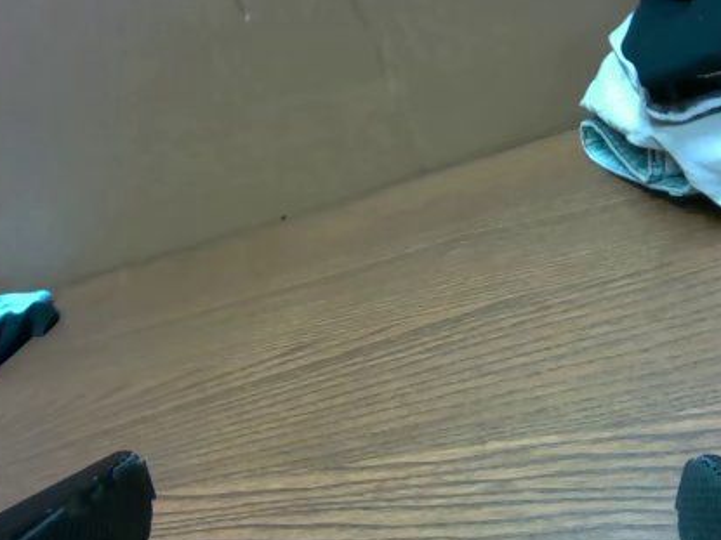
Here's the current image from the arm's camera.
Point (72, 127) closer than point (645, 344)? (Y/N) N
How far would I have to move to get from point (211, 186) to point (72, 127) in a straight line? Around 15.7 cm, point to point.
What's the range from the camera to point (211, 186)? Maybe 67.3 cm.
Order point (586, 365) and point (424, 117) by distance to the camera: which is closest? It looks like point (586, 365) is nearer.
Which object has the greater depth, point (490, 139) or point (14, 493)? Point (490, 139).
I want to know how far point (424, 117) is from point (490, 139). Roughly 7.4 cm in a straight line.
